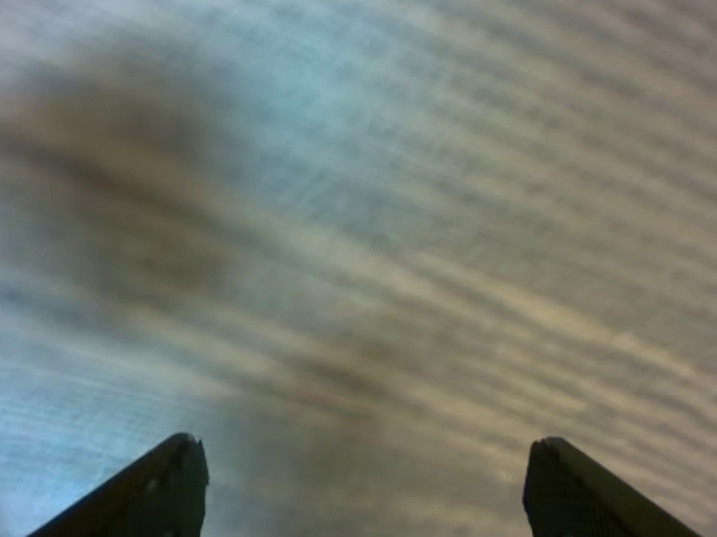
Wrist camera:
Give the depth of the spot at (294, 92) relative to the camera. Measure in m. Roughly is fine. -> Its depth is about 0.13 m.
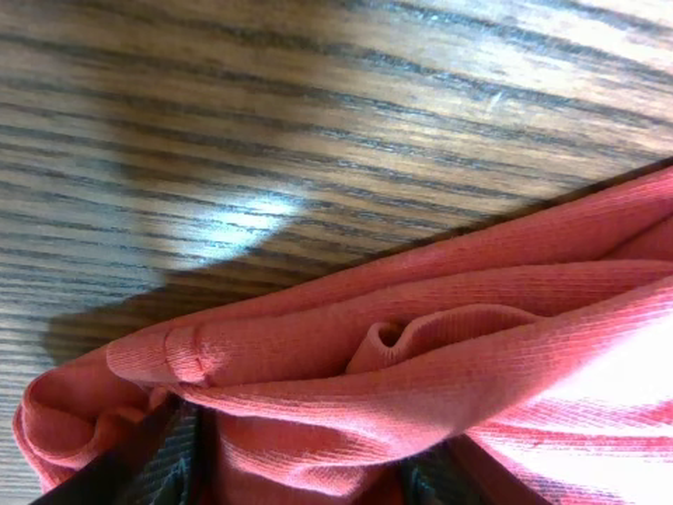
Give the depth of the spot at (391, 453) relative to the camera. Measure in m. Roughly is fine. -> Its depth is about 0.07 m.
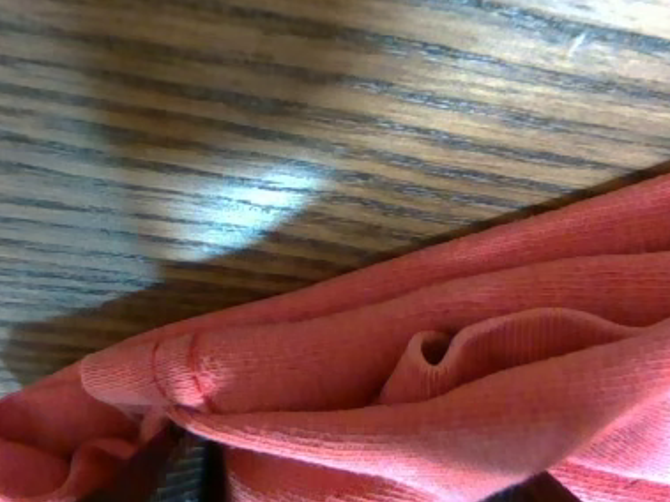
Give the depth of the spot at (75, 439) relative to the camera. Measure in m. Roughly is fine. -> Its depth is about 0.09 m.
